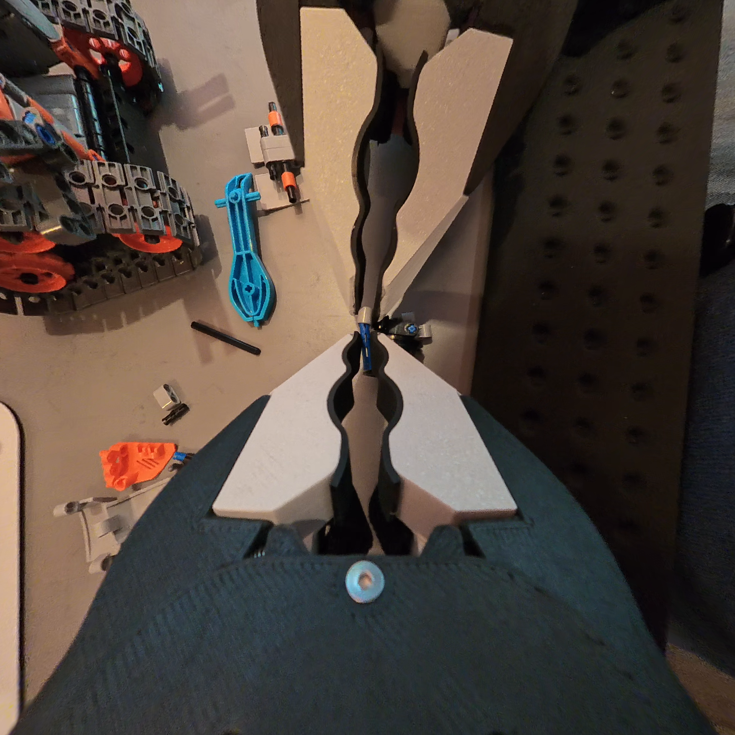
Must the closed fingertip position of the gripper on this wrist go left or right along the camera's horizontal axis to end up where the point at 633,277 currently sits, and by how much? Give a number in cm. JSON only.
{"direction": "right", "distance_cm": 12.9}

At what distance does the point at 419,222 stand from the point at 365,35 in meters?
0.058

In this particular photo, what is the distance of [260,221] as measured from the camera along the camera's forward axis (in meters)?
0.195

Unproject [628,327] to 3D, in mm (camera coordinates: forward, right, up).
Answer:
(148, 126, 19)

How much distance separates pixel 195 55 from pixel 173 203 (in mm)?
126

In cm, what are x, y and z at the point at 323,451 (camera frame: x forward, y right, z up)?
(7.6, -1.1, -2.1)

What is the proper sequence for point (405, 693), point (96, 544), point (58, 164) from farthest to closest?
1. point (96, 544)
2. point (58, 164)
3. point (405, 693)

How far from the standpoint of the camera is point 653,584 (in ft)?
0.460

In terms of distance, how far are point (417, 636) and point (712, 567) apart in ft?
0.573

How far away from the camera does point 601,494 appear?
0.475ft

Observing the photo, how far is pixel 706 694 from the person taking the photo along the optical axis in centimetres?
99.6

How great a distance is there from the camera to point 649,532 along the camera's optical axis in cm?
14.2

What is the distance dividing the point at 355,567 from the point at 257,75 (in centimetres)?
27.9

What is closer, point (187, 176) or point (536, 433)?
point (536, 433)

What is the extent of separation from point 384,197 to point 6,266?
0.212 metres

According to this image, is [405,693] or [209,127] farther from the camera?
[209,127]

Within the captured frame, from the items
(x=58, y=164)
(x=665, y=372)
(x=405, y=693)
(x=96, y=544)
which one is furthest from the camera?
(x=96, y=544)

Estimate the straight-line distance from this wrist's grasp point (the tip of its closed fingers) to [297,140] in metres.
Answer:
0.081

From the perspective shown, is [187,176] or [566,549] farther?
[187,176]

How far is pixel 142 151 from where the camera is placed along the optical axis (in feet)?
0.597

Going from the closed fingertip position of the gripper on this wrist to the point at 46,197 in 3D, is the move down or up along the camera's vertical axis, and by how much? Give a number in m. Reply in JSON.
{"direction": "up", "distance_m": 0.046}

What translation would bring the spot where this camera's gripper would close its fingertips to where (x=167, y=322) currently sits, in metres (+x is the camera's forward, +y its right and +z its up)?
(0.046, -0.129, 0.013)

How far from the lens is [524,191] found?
159 mm

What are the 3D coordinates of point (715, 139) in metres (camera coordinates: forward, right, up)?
(1.194, 1.347, 0.882)

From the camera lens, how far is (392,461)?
7.4cm

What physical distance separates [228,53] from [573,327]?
27.6 cm

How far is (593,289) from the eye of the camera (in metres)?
0.151
